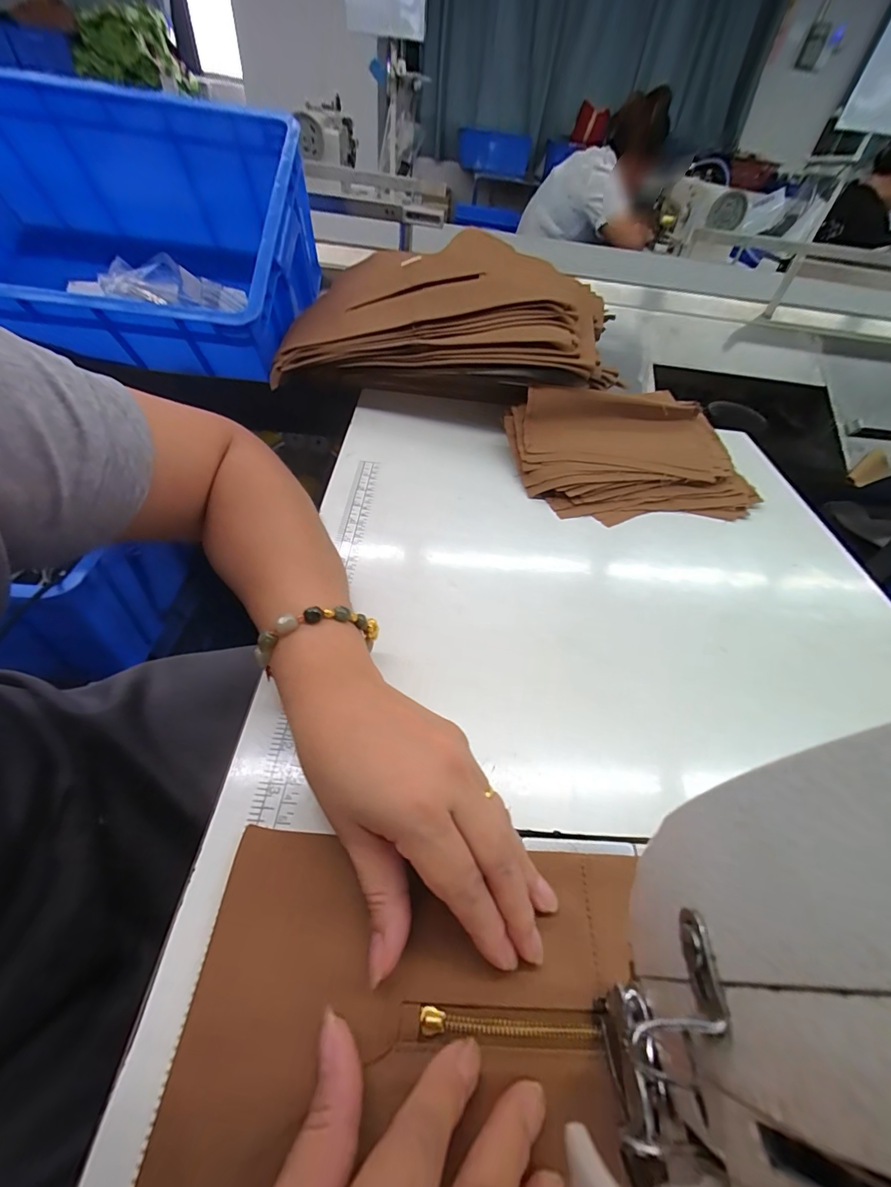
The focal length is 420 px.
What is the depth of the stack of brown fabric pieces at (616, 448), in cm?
46.8
